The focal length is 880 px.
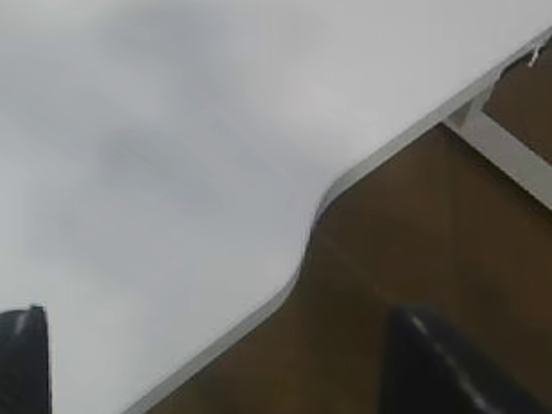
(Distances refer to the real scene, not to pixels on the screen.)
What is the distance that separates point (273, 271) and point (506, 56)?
160 mm

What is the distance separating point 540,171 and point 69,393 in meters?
0.971

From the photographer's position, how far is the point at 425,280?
3.604ft

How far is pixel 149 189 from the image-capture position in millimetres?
349

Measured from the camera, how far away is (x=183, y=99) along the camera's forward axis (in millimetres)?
377

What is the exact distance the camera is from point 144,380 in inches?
11.99

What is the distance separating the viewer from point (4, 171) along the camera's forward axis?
0.347 m

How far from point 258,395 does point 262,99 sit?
66.6 cm

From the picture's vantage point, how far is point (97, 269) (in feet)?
1.071

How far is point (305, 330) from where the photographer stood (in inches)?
41.15

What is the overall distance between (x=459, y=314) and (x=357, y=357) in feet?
0.455

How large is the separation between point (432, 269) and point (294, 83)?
75.5 cm

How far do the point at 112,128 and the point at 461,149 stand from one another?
914 mm

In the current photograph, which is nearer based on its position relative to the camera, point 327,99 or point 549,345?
point 327,99

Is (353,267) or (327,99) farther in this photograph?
(353,267)

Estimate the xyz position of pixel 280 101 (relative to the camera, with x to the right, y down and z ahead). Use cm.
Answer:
(0.2, -4.6, 38.1)

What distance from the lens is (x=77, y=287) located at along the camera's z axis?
322mm

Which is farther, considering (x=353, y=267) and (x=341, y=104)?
(x=353, y=267)

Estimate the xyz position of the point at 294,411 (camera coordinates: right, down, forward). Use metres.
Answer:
(0.019, 0.222, 0.991)

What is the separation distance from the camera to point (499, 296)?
3.601 feet

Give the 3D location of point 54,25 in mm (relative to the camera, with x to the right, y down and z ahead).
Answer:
(-102, -83, 396)
